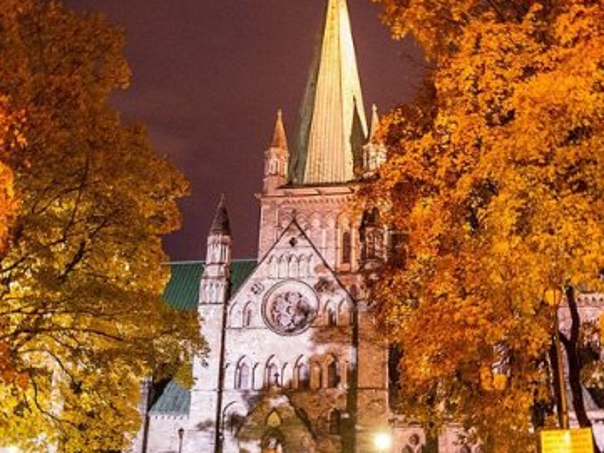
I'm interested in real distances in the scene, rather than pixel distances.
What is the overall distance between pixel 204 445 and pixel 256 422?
3.08 meters

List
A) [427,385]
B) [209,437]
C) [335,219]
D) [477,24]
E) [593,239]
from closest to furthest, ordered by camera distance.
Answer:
[593,239] → [477,24] → [427,385] → [209,437] → [335,219]

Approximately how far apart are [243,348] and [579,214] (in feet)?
101

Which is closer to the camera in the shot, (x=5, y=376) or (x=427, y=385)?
(x=5, y=376)

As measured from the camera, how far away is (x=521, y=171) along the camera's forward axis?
11968 mm

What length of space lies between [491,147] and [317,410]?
2810cm

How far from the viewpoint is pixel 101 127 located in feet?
58.6

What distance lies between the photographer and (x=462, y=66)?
42.5ft

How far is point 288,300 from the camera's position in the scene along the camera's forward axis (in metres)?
41.3

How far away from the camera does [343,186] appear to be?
4813cm

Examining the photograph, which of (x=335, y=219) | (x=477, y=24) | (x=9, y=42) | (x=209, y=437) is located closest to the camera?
(x=477, y=24)

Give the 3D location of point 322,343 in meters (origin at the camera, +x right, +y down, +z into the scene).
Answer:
(1.19, 6.71, 39.87)

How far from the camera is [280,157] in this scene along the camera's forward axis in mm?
51708

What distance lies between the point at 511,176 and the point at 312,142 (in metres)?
39.2

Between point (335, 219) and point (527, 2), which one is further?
point (335, 219)

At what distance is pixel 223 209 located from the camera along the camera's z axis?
45.5m

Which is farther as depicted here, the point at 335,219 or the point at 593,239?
the point at 335,219

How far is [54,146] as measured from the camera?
16.9 metres

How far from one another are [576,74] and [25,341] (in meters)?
15.0

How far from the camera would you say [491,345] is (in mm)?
16863

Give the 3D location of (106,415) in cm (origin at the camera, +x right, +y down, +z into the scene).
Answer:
(-535, 521, 1958)

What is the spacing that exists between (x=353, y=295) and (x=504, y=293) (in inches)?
1125

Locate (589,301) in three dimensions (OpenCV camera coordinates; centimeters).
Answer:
(1803, 472, 4240)
